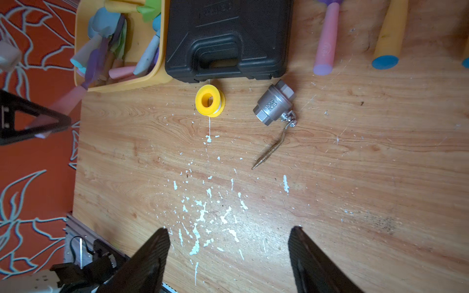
How much lateral travel brings the tool tip in line with the yellow tape spool at 210,100, in inches?
Something like 1.8 inches left.
hmm, the pink-handled shovel at 326,46... left of my hand or right?
Right, judging by the image.
For alignment with the steel ball valve at 275,105, what lateral step should the arm take, in inches?
2.7 inches right, roughly.
Need to know: does aligning with the storage box at 127,85 require a leftward move of the jaws? (Y/N)
Y.
gripper pushed 5.1 inches where it points... still short of the yellow tape spool at 210,100? (Y/N)
Y.
Relative to the gripper's current aim, how far over and up or down is the black tool case at 228,38, in inches?
I'd say 0.2 inches left and 4.4 inches up.
